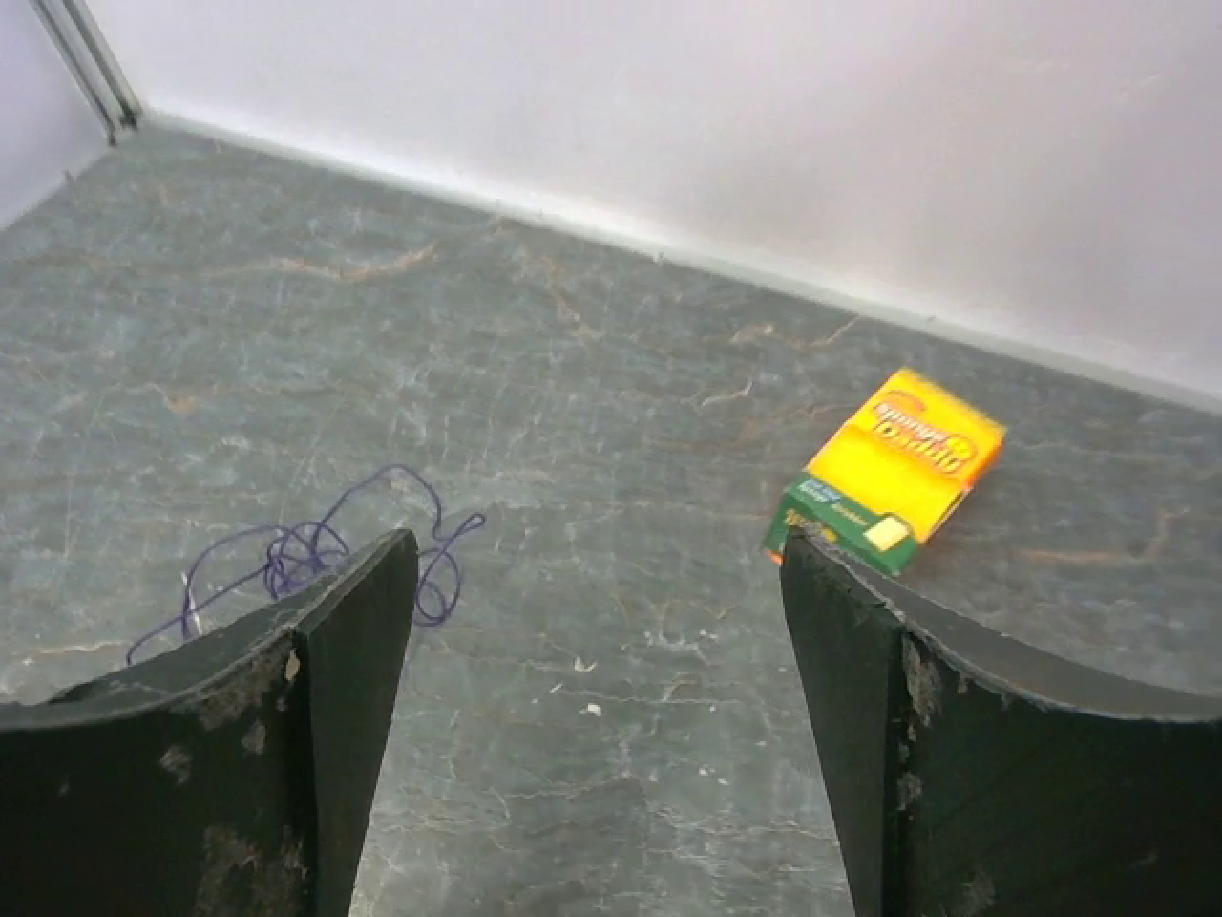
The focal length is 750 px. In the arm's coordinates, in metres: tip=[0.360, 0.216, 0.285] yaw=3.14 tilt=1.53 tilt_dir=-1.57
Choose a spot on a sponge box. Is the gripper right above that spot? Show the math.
Sponge box: at (881, 488)
Where the gripper would land: (598, 828)
Error right in the image ≈ 0.152 m
Error up in the image ≈ 0.150 m
Image right, in the arm's axes = (cos(yaw), sin(yaw)) = (cos(3.14), sin(3.14)) = (-1.000, 0.002)
Image up, in the arm's axes = (-sin(yaw), cos(yaw)) = (-0.002, -1.000)
Move = error right × image right + error up × image up = 0.152 × (-1.000, 0.002) + 0.150 × (-0.002, -1.000) = (-0.152, -0.150) m
Goal = tip + move = (0.360, 0.216) + (-0.152, -0.150) = (0.208, 0.066) m
Length of the move = √((-0.152)² + (-0.150)²) = 0.214 m
Lined up (within 0.02 m)? 0.214 ≥ 0.02, so no
